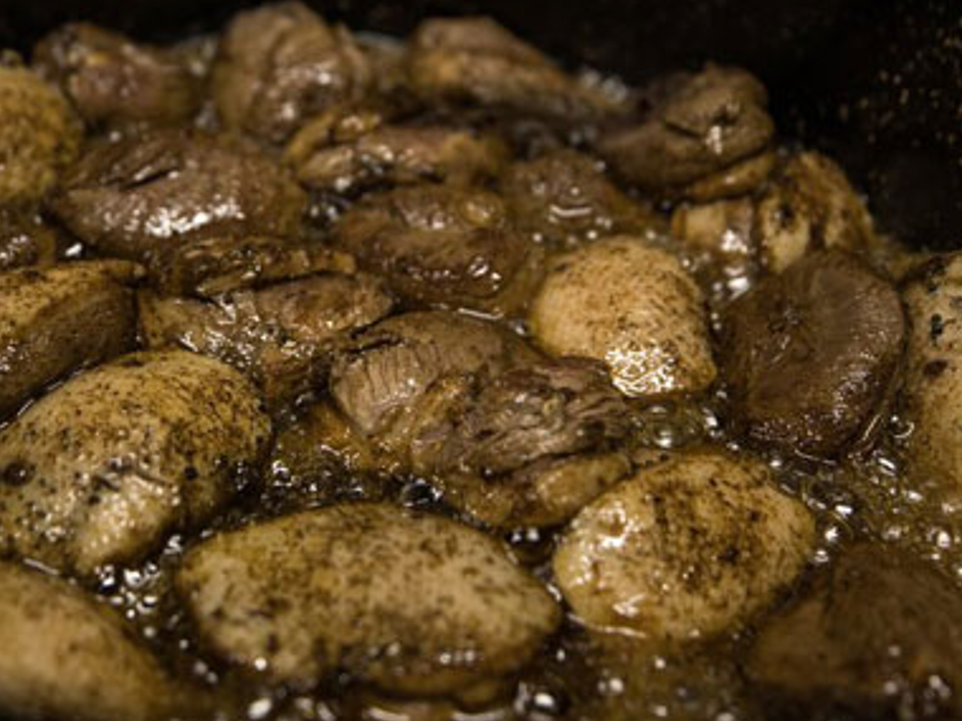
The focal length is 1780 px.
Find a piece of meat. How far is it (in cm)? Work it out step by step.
Location: (363, 598)
Edge pixels: (175, 583), (555, 613)
Apparent size = √((555 - 175)² + (613 - 583)²) = 381 px
True size ≈ 7.3 cm
Depth = focal length × true size / apparent size = 1780 × 7.3 / 381 = 34.1 cm
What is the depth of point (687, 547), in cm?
35.9
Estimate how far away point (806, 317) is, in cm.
42.3
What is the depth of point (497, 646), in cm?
33.8
